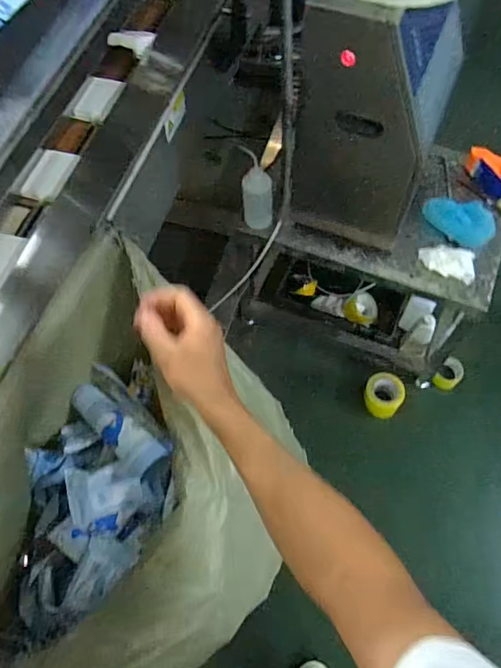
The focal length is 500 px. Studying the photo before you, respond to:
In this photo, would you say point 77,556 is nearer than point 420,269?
Yes

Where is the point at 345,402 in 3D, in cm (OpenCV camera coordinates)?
(33.4, 24.4, 173.2)

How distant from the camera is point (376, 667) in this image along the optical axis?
0.417 m

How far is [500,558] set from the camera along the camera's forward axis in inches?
56.96

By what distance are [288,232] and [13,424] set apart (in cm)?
82.3

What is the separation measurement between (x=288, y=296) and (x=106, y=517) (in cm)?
108.5

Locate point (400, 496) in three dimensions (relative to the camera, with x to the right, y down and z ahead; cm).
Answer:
(51.3, 55.9, 167.3)

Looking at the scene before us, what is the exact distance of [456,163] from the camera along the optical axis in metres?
1.384

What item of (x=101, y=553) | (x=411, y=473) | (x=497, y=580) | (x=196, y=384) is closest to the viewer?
(x=196, y=384)

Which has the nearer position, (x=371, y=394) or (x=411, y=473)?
(x=371, y=394)

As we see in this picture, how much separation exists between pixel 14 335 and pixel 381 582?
60.7 centimetres

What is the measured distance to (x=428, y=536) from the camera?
5.290ft

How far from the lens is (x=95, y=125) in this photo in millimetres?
938

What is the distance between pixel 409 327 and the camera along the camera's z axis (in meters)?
1.570

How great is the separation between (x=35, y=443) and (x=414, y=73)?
0.899 metres

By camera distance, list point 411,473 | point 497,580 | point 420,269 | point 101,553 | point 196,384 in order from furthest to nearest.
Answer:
point 411,473, point 497,580, point 420,269, point 101,553, point 196,384

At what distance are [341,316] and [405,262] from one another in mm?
406

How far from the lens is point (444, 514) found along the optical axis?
1.588 m

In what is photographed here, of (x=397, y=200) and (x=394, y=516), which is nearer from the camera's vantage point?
(x=397, y=200)

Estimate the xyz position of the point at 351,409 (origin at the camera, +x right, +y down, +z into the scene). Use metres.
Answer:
(0.355, 0.265, 1.723)

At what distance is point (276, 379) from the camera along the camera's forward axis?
1.807 metres

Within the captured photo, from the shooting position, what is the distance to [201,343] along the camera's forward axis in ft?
1.716

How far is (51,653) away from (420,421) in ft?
4.261
